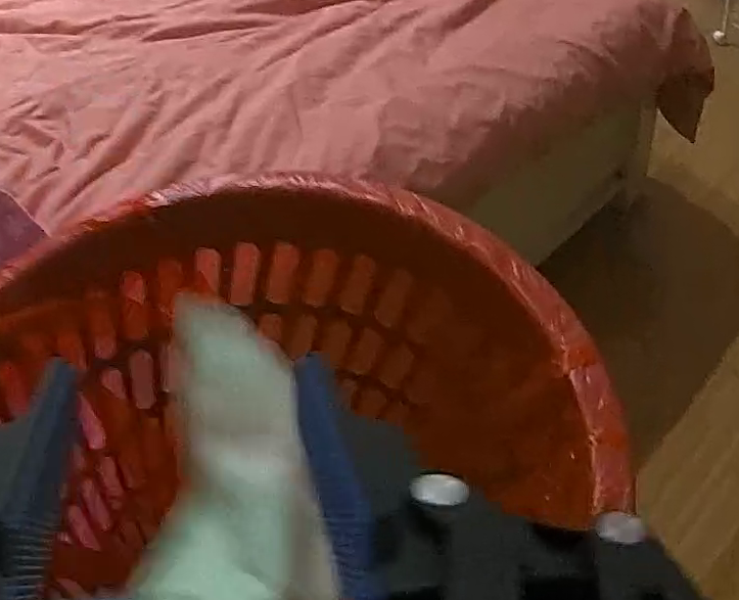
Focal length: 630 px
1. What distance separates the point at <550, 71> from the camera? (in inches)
28.6 in
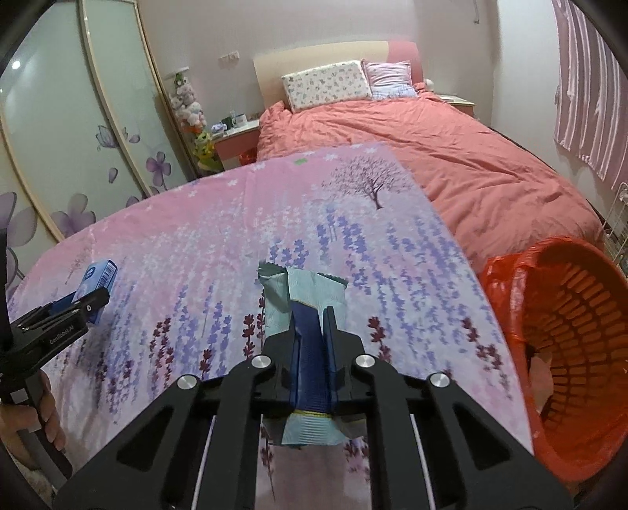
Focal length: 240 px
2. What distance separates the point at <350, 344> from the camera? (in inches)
3.6 in
